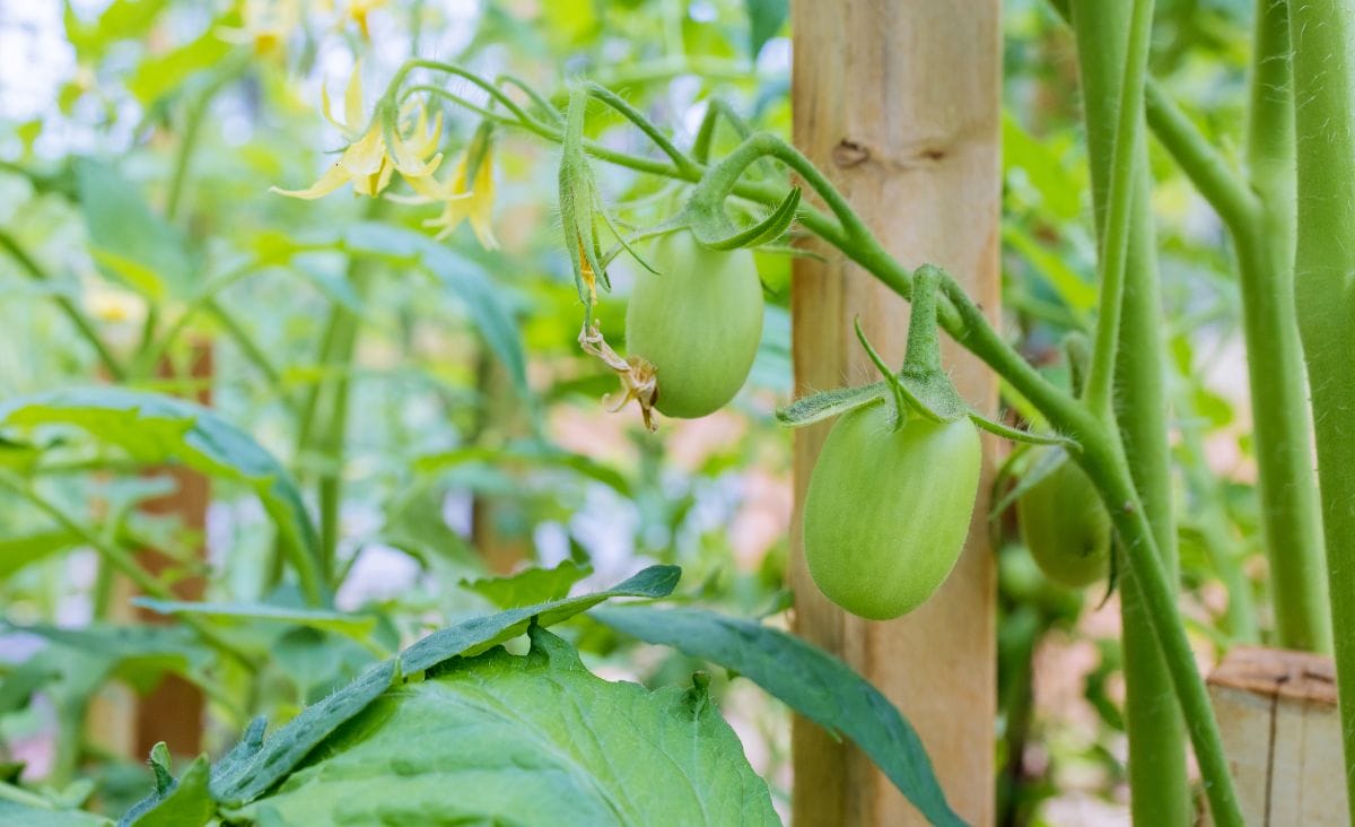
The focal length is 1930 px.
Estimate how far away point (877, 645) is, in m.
0.60
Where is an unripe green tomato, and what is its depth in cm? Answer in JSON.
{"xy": [888, 510], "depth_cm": 47.3}
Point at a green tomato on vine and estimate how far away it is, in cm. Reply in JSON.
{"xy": [696, 323], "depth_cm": 50.1}
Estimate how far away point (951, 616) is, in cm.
62.4
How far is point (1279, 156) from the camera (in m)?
0.60
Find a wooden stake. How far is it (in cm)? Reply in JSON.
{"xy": [174, 690], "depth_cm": 115.2}
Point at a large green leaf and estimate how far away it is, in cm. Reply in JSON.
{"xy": [414, 659], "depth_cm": 47.1}
